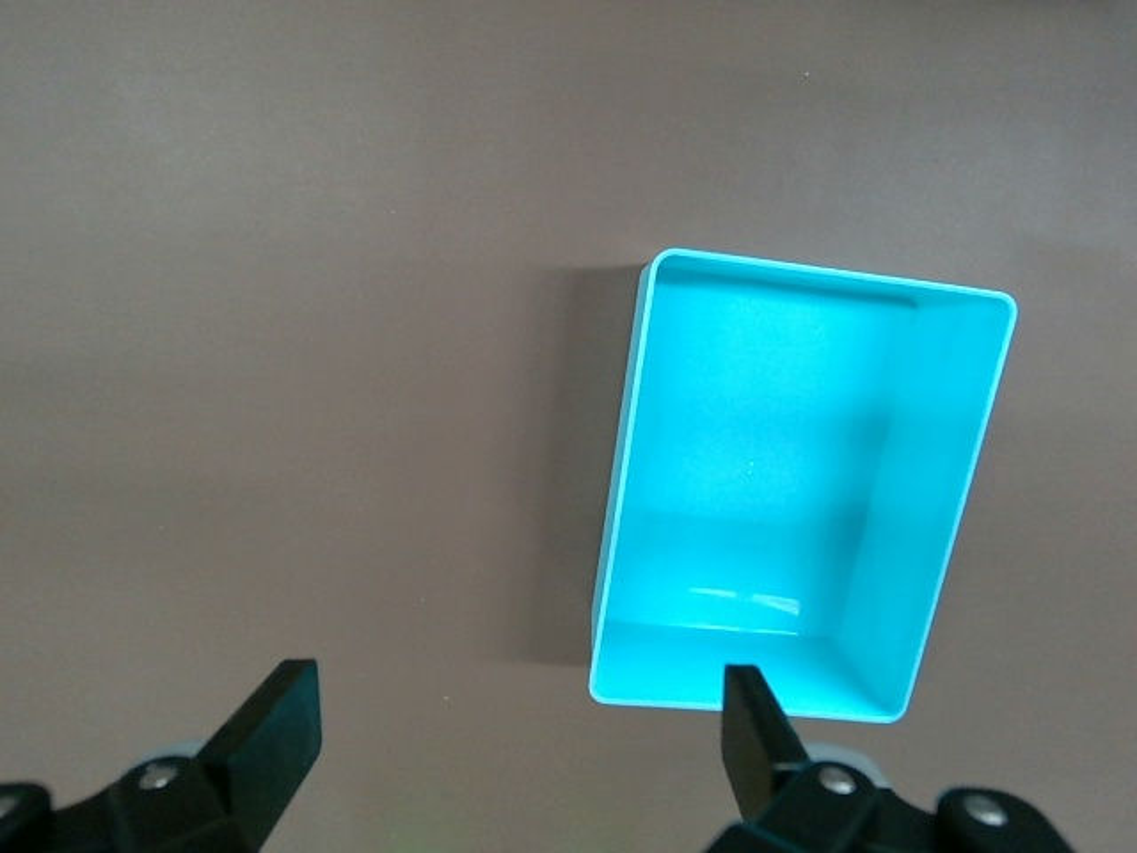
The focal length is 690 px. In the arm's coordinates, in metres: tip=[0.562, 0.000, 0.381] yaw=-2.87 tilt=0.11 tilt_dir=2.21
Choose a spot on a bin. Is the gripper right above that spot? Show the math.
Bin: at (766, 462)
Where the gripper would land: (533, 398)
Gap right in the picture ≈ 0.187 m
Gap up in the picture ≈ -0.057 m
Picture right, in the arm's axes = (cos(yaw), sin(yaw)) = (cos(-2.87), sin(-2.87)) = (-0.963, -0.268)
Picture up, in the arm's axes = (-sin(yaw), cos(yaw)) = (0.268, -0.963)
Move = gap right · picture right + gap up · picture up = 0.187 · (-0.963, -0.268) + (-0.057) · (0.268, -0.963) = (-0.195, 0.005) m
Target = tip + move = (0.562, 0.000) + (-0.195, 0.005) = (0.367, 0.005) m
Length of the move = √((-0.195)² + 0.005²) = 0.195 m
Lined up (within 0.02 m)? 0.195 ≥ 0.02, so no
